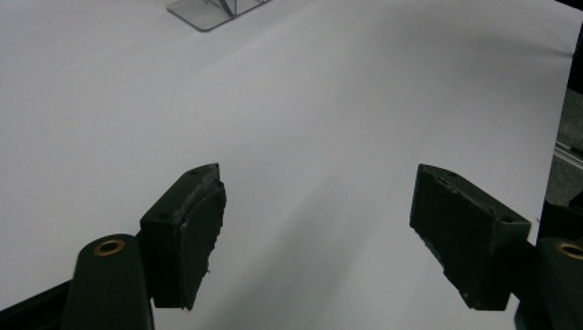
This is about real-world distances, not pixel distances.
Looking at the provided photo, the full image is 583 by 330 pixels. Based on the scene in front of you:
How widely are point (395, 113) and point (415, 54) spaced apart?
9.9cm

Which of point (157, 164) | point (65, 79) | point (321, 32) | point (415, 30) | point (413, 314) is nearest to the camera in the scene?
point (413, 314)

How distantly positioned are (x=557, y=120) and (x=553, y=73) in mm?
81

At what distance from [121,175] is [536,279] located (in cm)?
20.7

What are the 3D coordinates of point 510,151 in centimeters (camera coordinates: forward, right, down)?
(25.0, 18.7, -1.1)

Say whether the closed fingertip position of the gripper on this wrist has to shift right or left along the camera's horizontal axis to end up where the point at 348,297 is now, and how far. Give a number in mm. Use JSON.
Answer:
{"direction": "right", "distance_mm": 22}

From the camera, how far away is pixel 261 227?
184 millimetres

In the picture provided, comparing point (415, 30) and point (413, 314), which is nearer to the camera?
point (413, 314)

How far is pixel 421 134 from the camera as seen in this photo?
24.7 cm

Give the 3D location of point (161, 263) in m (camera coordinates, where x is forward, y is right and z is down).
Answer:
(0.069, -0.030, 0.023)

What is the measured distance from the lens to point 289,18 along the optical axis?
0.32 meters

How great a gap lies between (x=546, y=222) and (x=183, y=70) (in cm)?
43.2

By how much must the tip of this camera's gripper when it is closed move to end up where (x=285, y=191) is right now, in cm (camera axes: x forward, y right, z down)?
(8.8, -1.4, 1.2)

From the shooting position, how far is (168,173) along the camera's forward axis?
196 mm

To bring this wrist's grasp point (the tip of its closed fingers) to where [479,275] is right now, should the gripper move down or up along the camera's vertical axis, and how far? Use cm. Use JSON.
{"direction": "down", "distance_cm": 2.1}

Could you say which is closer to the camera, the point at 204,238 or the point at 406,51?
the point at 204,238

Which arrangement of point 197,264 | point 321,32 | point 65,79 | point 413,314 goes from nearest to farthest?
point 197,264 → point 413,314 → point 65,79 → point 321,32

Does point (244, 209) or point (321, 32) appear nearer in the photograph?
point (244, 209)

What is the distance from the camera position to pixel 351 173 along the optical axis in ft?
0.71

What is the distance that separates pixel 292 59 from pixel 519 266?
9.74 inches

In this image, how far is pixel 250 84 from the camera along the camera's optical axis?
25.4 centimetres

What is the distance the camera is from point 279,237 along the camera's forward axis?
182 mm

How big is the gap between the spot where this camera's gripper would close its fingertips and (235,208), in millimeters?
91

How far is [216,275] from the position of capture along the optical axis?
0.541 ft

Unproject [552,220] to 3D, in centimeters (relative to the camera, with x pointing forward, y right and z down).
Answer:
(35.0, 31.0, 6.7)

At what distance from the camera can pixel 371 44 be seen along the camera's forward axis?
310mm

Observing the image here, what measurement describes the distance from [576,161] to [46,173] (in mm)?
1641
